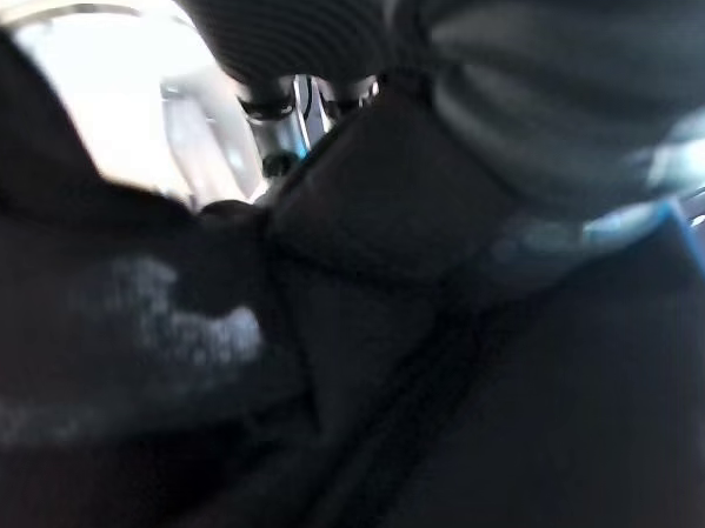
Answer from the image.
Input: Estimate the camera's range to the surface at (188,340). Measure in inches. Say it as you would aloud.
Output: three inches
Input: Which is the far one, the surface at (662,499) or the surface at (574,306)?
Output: the surface at (574,306)
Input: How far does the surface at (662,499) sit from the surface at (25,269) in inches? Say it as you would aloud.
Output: four inches
